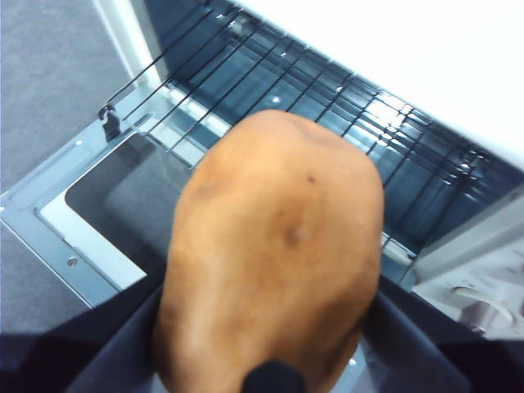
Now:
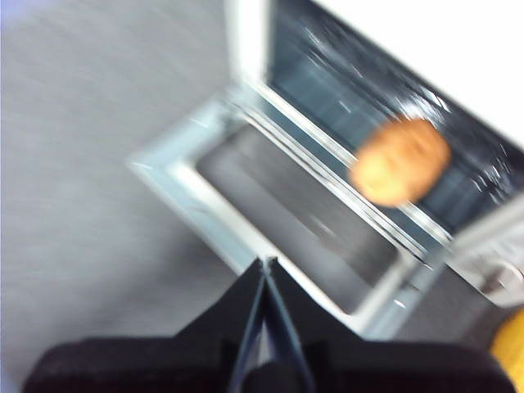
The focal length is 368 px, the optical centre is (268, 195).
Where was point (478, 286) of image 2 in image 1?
[456, 319]
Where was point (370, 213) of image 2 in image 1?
hidden
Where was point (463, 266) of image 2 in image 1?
[432, 295]
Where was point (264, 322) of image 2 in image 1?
on the gripper
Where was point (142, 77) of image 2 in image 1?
[22, 89]
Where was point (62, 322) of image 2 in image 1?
out of view
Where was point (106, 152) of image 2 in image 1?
out of view
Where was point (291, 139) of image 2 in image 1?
[202, 149]
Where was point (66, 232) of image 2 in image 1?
out of view
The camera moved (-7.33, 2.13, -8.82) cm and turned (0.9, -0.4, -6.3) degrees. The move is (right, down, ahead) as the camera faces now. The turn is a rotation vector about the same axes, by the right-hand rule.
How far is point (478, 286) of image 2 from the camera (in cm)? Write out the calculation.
Same point in image 1: (456, 319)
Lens distortion: small
Corrected for the turn = (456, 319) rotated by (-0.9, 0.4, 6.3) degrees = (445, 346)
Shift in y = 346 - 286 = 60 px
Pixels from centre = 346 - 195 = 151 px
Depth = (focal length · move down - pixels from centre · move ahead) / shift = (368 · 2.13 - 151 · (-8.82)) / 60 = (783.84 - (-1331.82)) / 60 = 2115.66 / 60 = 35.3 cm
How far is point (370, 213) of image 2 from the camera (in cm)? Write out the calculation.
Same point in image 1: hidden, so can't triangulate
Estimated depth ≈ 37.6 cm
